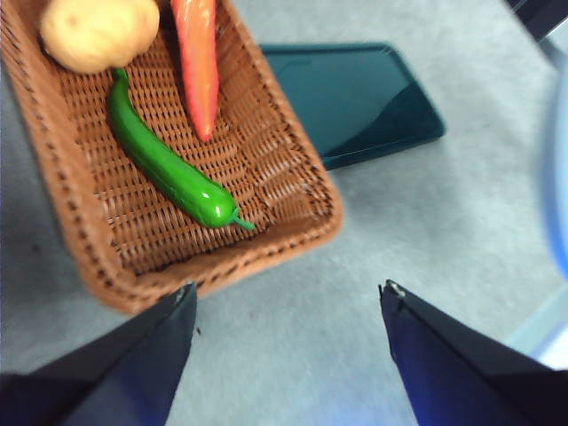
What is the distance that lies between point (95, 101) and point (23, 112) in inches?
3.19

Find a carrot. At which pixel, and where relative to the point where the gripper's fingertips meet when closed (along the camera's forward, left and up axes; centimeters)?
(200, 62), offset (21.0, 7.7, 15.5)

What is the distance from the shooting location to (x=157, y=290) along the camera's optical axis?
0.228 metres

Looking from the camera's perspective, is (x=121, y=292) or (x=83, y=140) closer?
(x=121, y=292)

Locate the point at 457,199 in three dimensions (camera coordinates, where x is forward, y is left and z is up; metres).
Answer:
(0.508, -0.209, 0.018)

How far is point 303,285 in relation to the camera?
35.3 cm

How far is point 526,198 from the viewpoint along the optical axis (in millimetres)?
586

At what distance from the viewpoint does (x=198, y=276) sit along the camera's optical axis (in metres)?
0.245

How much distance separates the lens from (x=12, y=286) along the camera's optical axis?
255 mm

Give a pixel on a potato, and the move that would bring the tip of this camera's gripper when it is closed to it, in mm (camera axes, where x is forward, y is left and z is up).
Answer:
[98, 30], offset (163, 140, 161)

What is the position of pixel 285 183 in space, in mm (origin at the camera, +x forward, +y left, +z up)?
(346, 5, 26)

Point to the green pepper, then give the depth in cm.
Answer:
(169,169), 29.6 cm

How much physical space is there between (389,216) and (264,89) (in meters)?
0.192

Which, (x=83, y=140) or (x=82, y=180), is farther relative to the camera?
(x=83, y=140)

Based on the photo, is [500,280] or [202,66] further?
[500,280]

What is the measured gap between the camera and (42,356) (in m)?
0.247

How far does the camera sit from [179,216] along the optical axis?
314mm

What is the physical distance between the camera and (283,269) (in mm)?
350

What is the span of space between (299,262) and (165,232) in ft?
0.397

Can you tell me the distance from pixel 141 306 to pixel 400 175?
34.4cm
